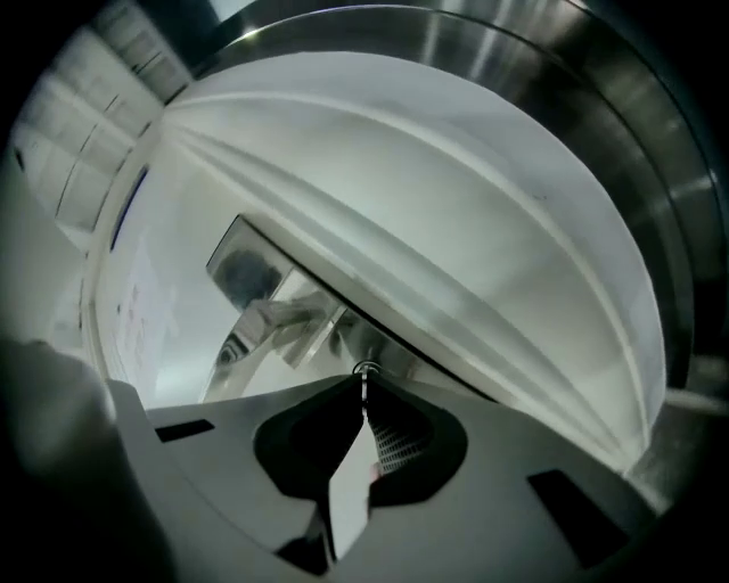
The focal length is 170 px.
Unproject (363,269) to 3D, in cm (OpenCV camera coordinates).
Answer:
(-0.1, -1.3, 10.5)

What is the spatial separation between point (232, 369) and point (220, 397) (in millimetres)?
24

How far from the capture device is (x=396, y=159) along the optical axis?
0.093 metres

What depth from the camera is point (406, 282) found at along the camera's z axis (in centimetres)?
10.1

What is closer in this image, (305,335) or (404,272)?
(404,272)

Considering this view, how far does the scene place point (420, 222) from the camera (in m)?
0.095

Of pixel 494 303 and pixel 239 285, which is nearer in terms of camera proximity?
pixel 494 303

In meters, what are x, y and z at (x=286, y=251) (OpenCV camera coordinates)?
(-0.069, -0.035, 0.140)

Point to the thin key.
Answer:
[365, 375]

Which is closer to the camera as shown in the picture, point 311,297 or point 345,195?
point 345,195

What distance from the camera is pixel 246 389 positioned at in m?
0.137

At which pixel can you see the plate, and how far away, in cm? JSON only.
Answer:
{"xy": [341, 334], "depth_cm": 12.2}

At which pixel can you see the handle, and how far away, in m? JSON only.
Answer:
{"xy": [268, 323], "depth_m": 0.078}

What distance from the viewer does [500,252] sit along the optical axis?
0.087 metres

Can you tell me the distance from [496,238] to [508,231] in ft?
0.034

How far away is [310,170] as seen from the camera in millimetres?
106

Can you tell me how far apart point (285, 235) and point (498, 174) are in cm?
16.7

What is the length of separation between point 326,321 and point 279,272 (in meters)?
0.057

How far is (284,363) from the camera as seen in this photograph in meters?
0.134

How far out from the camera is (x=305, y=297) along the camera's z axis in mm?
125
